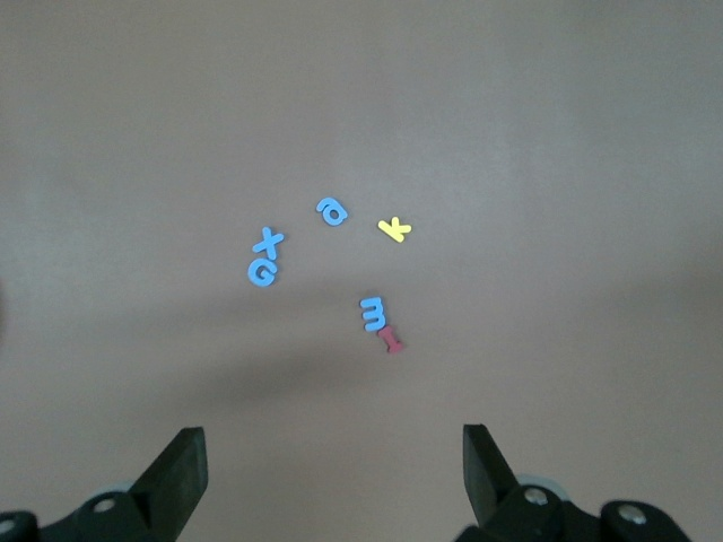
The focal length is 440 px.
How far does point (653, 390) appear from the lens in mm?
512

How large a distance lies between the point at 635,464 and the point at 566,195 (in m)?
0.333

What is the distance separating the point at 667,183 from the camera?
493 millimetres

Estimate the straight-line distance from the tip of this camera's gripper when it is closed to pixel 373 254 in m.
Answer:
0.347

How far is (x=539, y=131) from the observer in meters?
0.490

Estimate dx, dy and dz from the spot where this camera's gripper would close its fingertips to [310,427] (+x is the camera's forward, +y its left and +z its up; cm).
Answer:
(35.2, 5.3, -12.3)

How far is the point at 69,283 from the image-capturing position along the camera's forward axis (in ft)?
1.649

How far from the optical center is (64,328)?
0.506 meters

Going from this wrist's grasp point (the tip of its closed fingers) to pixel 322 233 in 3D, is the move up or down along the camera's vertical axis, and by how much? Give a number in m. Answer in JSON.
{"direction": "up", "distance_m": 0.105}

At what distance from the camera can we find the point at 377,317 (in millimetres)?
506

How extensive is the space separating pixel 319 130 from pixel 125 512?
0.446 meters

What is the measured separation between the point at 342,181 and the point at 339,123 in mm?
64

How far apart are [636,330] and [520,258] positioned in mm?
163

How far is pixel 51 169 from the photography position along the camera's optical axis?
49.3 cm

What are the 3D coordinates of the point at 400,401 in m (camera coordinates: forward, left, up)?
(0.513, -0.043, -0.151)

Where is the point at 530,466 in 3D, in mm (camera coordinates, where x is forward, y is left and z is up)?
(519, -199, -232)

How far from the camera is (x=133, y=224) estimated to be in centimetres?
49.8

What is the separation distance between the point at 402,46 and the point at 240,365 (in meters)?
0.406

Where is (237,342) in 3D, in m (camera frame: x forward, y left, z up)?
(0.508, 0.147, -0.081)

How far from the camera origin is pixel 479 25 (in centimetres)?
48.1

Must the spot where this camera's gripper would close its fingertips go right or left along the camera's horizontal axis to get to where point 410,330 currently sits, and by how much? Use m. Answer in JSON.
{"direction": "right", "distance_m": 0.065}

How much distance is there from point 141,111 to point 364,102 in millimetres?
251
